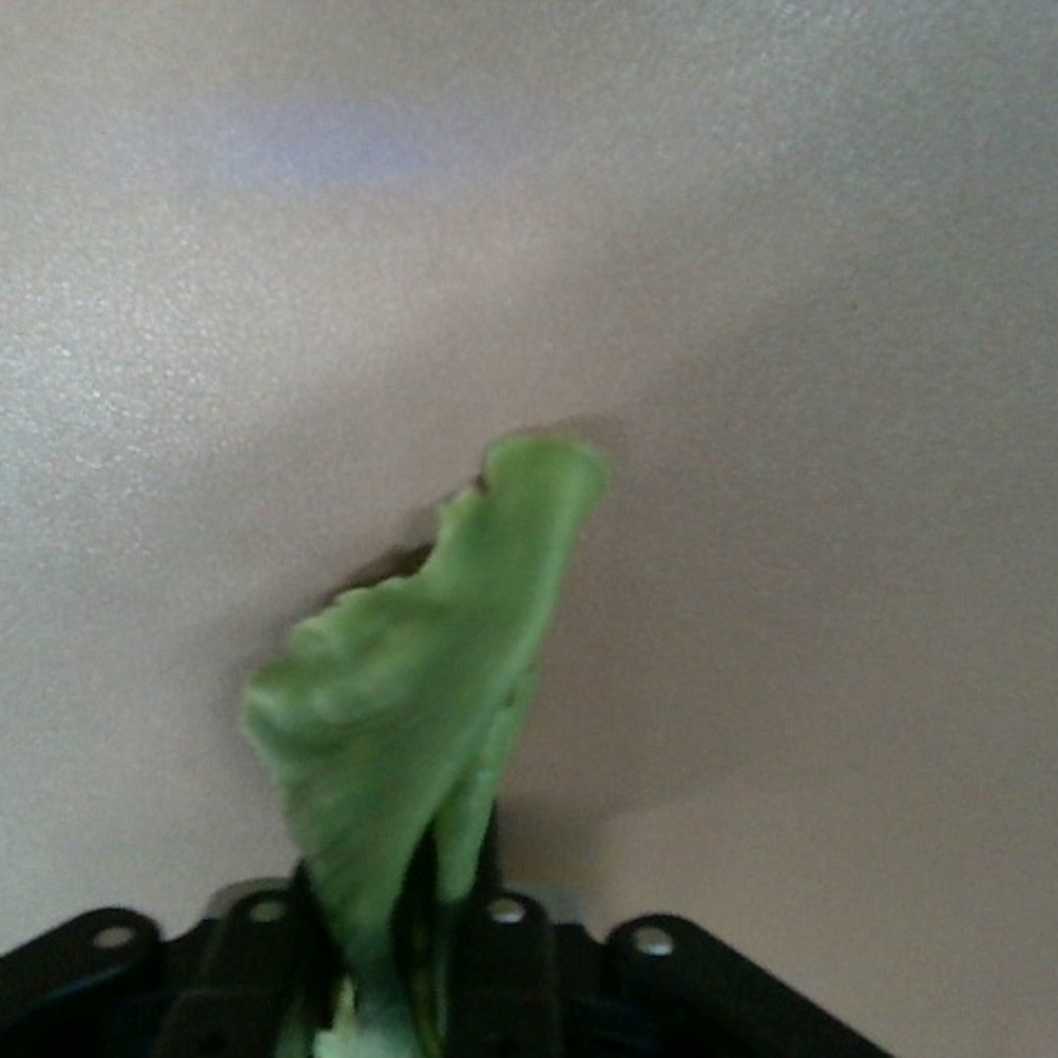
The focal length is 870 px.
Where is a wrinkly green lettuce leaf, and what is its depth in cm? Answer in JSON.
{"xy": [385, 719], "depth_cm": 12.7}
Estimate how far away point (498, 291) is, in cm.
12.2
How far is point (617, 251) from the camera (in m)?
0.120
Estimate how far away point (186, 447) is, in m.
0.130
